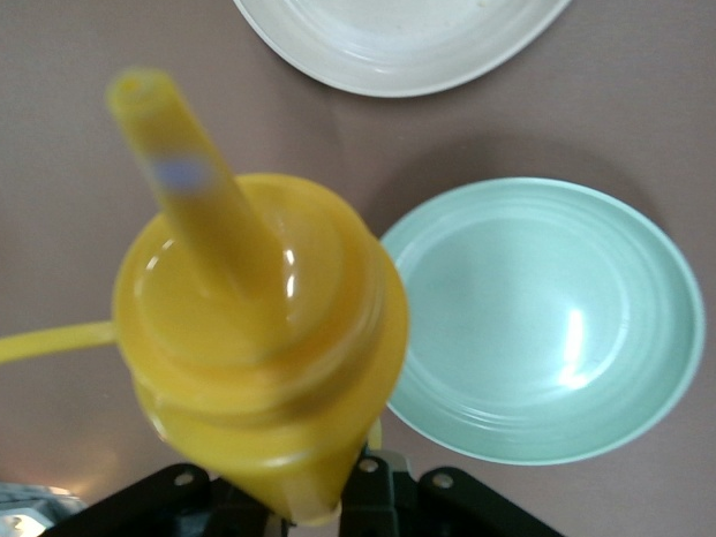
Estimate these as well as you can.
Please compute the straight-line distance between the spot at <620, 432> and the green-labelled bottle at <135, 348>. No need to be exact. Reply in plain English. I don't see a green-labelled bottle.
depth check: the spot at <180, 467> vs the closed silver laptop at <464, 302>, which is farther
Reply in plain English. I can't answer that: there isn't a closed silver laptop in the photo.
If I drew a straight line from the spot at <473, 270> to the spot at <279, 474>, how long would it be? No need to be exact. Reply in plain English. The distance is about 21 cm.
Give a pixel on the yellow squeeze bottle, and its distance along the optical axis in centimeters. <258, 338>, 8 cm
